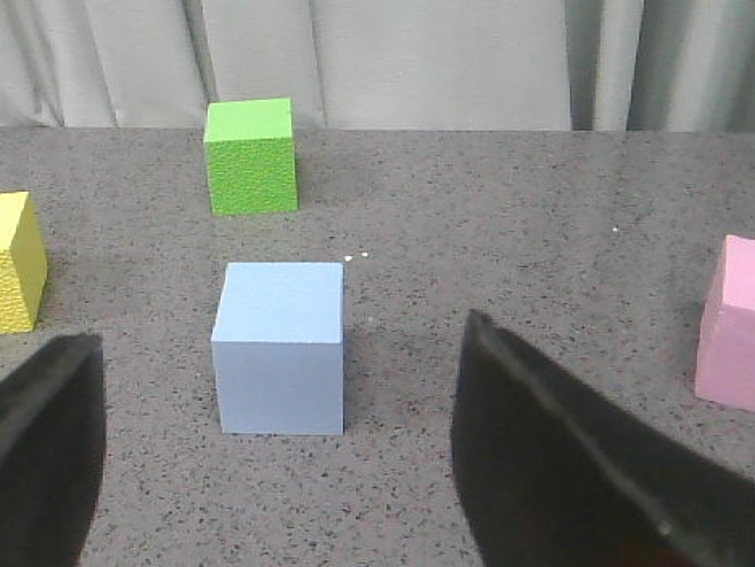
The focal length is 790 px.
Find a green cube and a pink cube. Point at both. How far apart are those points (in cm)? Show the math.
Green cube: pixel (250, 152), depth: about 53.0 cm
Pink cube: pixel (744, 327), depth: about 36.0 cm
Offset in the image plane: about 24.6 cm
Depth offset = 53.0 - 36.0 = 17.0 cm
Straight-line distance = sqrt(offset in the image plane^2 + depth offset^2) = sqrt(24.6^2 + 17.0^2) = 29.9 cm
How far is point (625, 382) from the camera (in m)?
0.40
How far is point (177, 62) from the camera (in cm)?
65.0
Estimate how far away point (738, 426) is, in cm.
37.4
